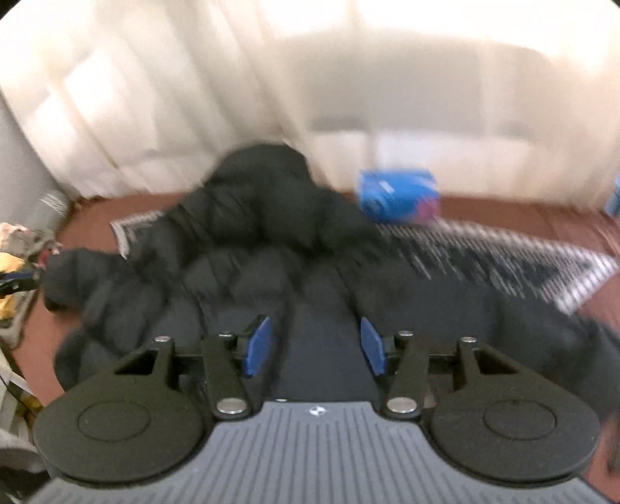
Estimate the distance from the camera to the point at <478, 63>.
32.1 centimeters
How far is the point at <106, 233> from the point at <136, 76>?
53.0 centimeters
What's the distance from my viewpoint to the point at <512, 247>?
45.2 centimeters
